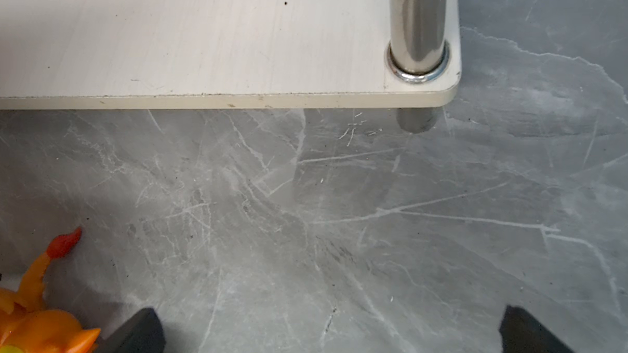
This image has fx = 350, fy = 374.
how far left-right is the glossy orange plastic dragon relative to the hand left 163 millimetres
Along the approach axis only, how far from the fingertips to the glossy orange plastic dragon? about 59 millimetres
